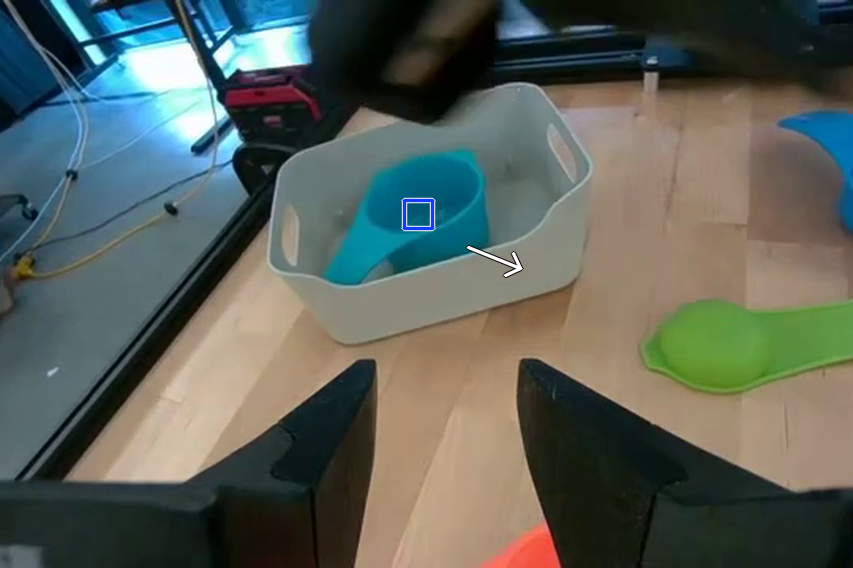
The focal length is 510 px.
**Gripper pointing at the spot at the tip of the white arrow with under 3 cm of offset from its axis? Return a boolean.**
false

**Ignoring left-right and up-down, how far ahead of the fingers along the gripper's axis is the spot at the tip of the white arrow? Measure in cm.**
About 18.8 cm along the axis.

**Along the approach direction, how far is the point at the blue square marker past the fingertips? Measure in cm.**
29.8 cm or so.

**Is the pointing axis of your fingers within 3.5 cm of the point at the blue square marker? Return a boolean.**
true

